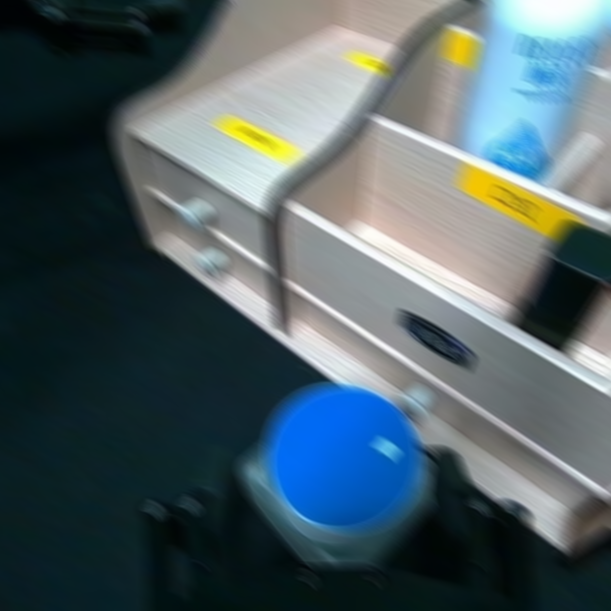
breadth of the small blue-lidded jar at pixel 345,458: 6.0 centimetres
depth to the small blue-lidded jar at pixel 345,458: 17.5 centimetres
